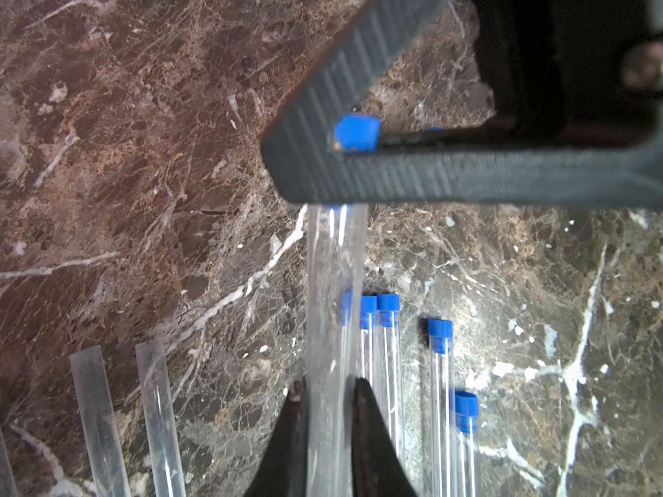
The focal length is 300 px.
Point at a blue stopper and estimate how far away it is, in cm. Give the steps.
Position in the image: (466, 402)
Endpoints: (467, 392), (467, 434)
Size in the image = 434 - 392 = 42 px
Physical size ≈ 2.5 cm
Depth = focal length · physical size / size in the image = 300 · 2.5 / 42 = 17.9 cm
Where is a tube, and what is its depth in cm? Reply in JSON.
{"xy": [86, 362], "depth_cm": 18.2}
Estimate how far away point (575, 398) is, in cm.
20.4
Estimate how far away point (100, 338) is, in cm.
18.6
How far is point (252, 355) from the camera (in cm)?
19.2
